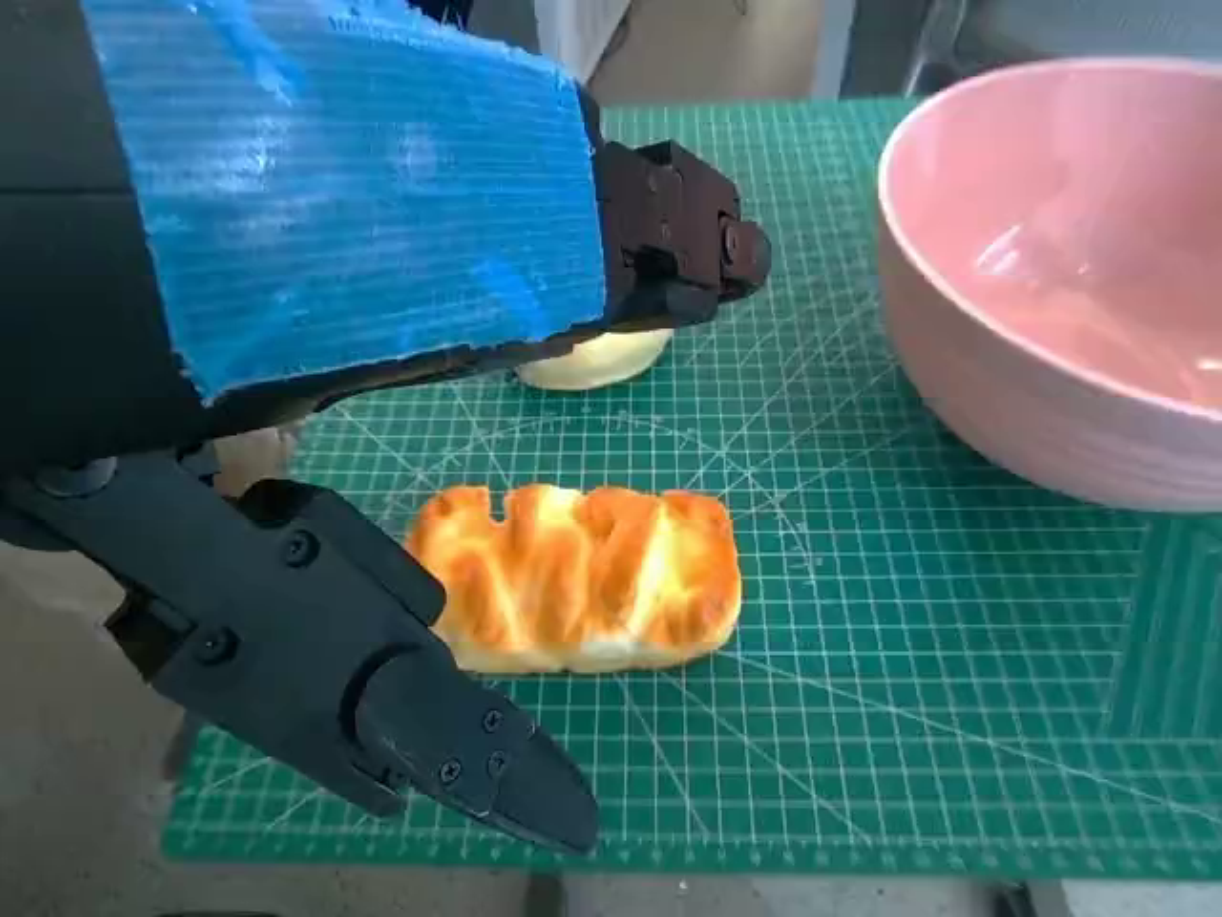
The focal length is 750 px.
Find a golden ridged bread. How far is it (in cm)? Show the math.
Position in the image: (577, 574)
Endpoints: (572, 489), (576, 674)
Apparent span = √((576 − 572)² + (674 − 489)²) = 185 px
True span ≈ 6.0 cm
Depth = focal length × true span ÷ apparent span = 750 × 6.0 ÷ 185 = 24.3 cm
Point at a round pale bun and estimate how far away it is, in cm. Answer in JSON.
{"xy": [592, 358], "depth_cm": 31.1}
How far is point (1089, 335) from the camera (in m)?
0.33
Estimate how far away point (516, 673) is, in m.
0.25
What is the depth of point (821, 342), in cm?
34.4
